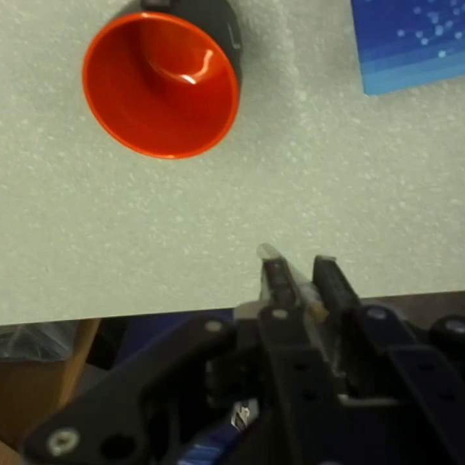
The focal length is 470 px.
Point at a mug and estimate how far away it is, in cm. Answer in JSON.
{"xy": [161, 62], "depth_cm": 33.1}
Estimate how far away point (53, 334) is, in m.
1.456
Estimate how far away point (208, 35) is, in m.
0.237
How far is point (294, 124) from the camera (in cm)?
35.7
